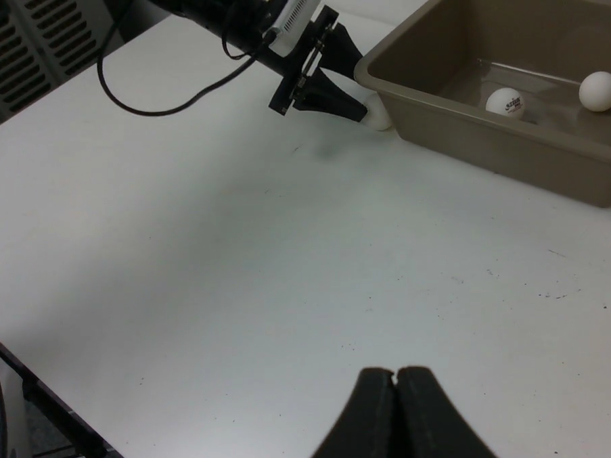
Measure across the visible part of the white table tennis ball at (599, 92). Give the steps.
True size ≈ 4.0 cm
Endpoints: (599, 72), (599, 111)
Size in the image = 111 − 72 = 39 px
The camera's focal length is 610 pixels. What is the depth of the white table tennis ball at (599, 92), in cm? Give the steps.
Depth = focal length × true size ÷ size in the image = 610 × 4.0 ÷ 39 = 62.6 cm
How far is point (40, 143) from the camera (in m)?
0.786
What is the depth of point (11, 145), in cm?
79.4
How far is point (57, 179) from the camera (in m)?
0.731
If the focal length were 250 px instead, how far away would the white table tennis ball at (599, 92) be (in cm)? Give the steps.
Depth = focal length × true size ÷ size in the image = 250 × 4.0 ÷ 39 = 25.6 cm
